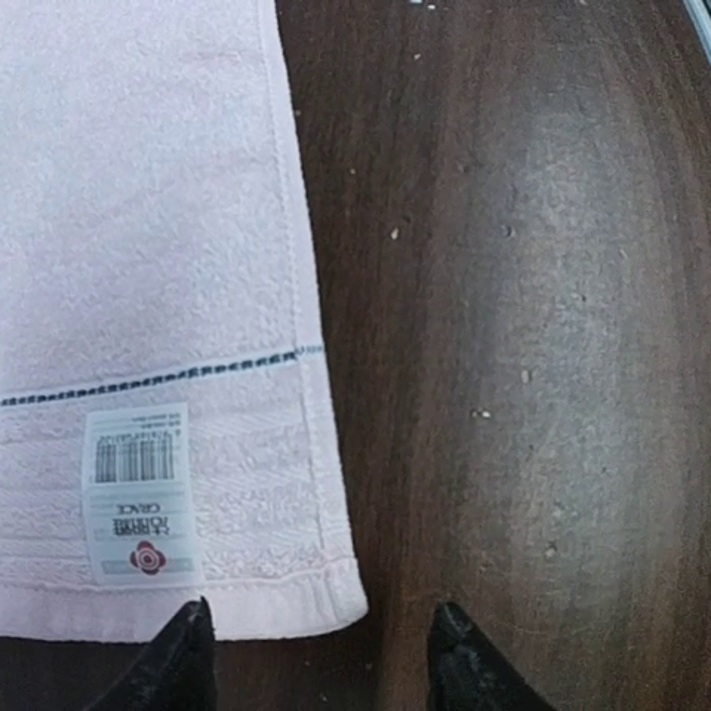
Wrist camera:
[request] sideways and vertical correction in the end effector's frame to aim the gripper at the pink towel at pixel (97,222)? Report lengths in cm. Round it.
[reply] Left: 7 cm, up: 7 cm
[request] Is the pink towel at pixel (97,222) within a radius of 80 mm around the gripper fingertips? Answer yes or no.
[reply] No
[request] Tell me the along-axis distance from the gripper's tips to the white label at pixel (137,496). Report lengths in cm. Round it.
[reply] 4 cm
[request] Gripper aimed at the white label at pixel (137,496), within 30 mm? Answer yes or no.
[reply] No
